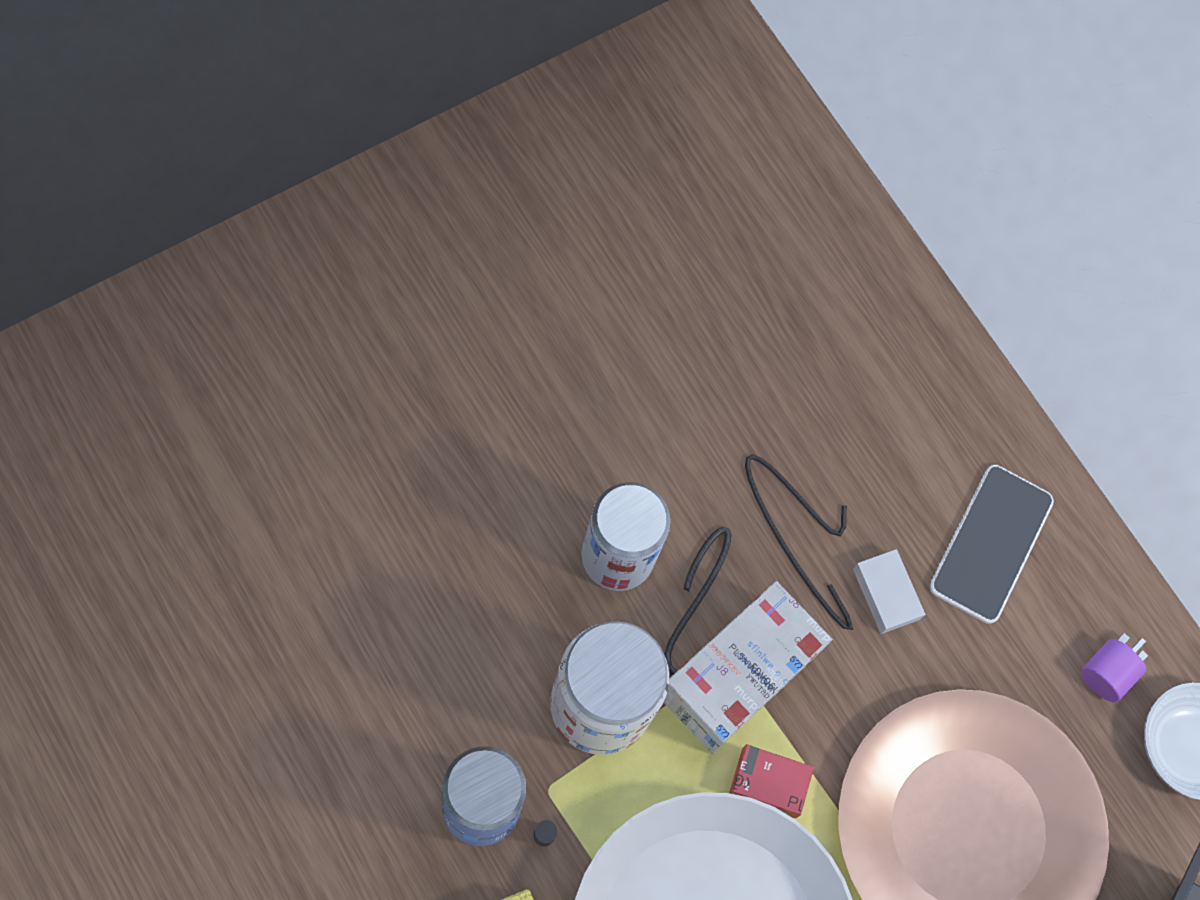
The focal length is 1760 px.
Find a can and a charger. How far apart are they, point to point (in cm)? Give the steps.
Can: pixel (483, 795), depth ≈ 138.8 cm
Charger: pixel (1115, 668), depth ≈ 155.5 cm
Difference across the image ≈ 55.3 cm
Depth difference = 155.5 − 138.8 = 16.7 cm
Straight-line distance = √(difference across the image² + depth difference²) = √(55.3² + 16.7²) = 57.8 cm
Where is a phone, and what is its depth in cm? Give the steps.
Pixel: (991, 544)
Edge pixels: (957, 527), (1025, 560)
Apparent size = √((1025 − 957)² + (560 − 527)²) = 76 px
True size ≈ 6.9 cm
Depth = focal length × true size / apparent size = 1760 × 6.9 / 76 = 159.8 cm
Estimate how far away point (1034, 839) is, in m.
1.534
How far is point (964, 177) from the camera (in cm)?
243.6
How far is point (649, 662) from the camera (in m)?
1.410
